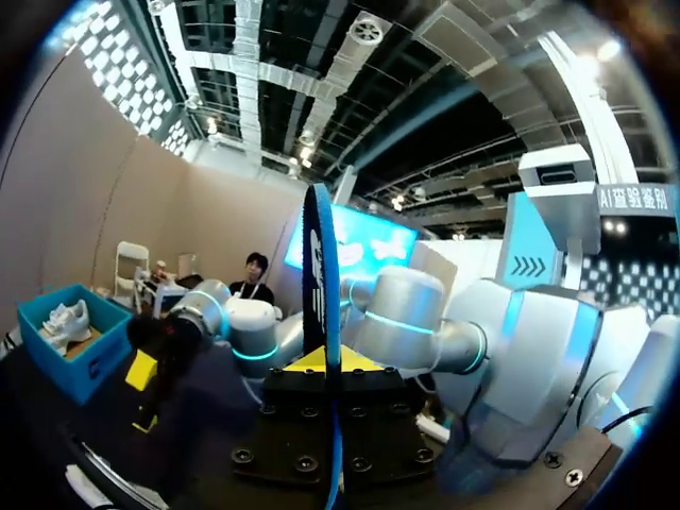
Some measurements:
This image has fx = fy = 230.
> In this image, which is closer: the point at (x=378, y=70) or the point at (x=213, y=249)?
The point at (x=213, y=249), it seems.
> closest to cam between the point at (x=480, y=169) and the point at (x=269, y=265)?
the point at (x=269, y=265)
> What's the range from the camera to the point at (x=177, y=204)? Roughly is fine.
It's roughly 2.0 m from the lens.
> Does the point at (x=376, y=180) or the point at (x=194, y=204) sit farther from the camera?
the point at (x=376, y=180)
